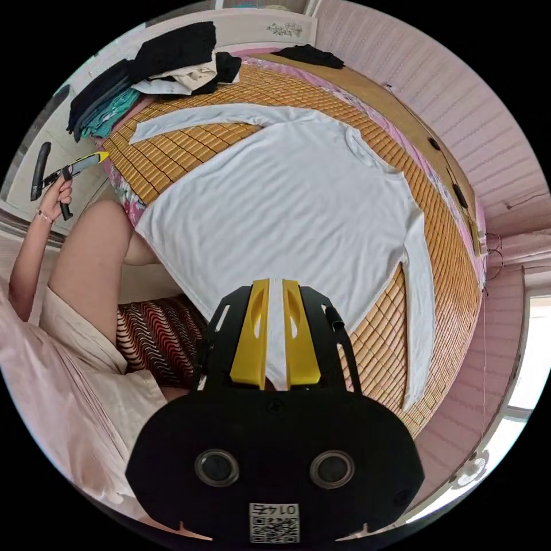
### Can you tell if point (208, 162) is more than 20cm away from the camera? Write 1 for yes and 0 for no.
1

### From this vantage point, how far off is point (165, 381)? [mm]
314mm

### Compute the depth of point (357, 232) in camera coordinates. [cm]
32.6cm

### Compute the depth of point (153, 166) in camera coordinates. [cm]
27.1cm

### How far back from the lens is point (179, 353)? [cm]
42.6cm

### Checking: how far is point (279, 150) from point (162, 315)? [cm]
59.5cm

